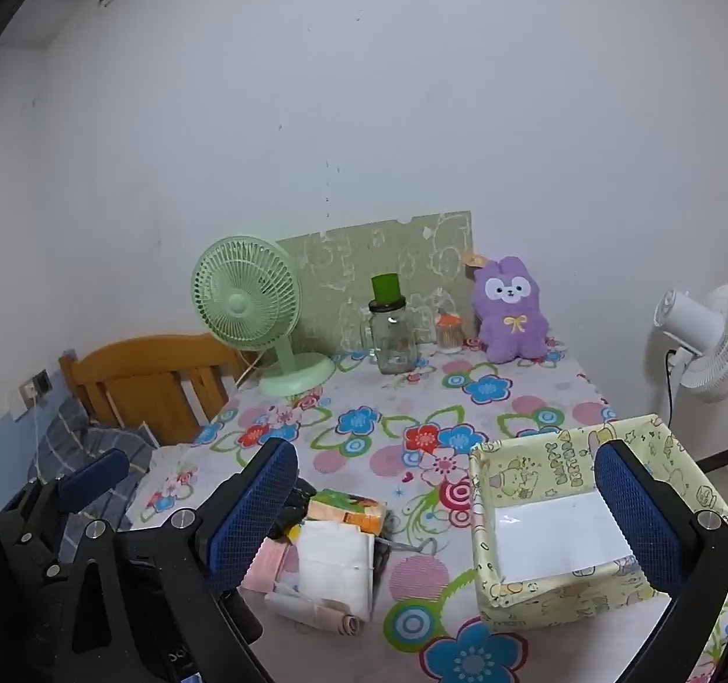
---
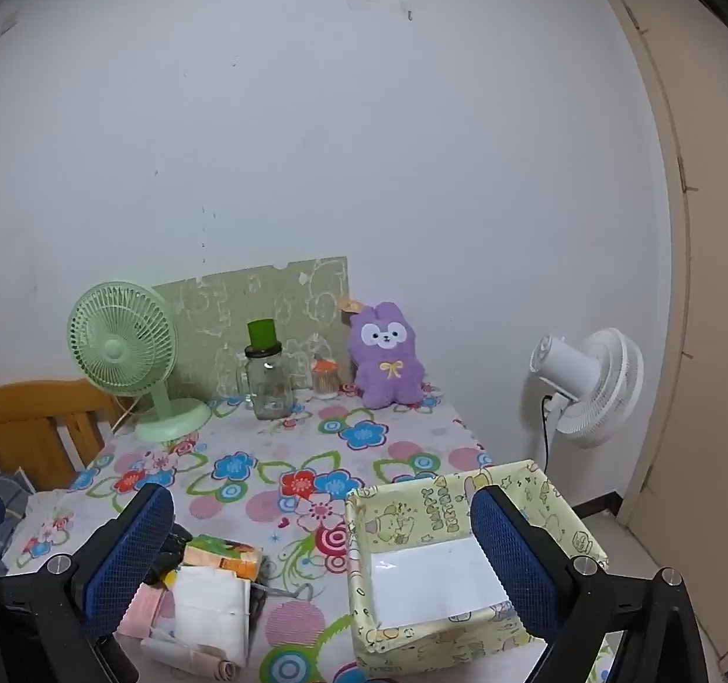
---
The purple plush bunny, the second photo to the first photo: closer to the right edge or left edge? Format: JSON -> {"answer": "right edge"}
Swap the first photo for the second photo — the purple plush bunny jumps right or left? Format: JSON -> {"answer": "left"}
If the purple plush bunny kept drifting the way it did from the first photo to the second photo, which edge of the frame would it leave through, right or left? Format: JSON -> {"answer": "left"}
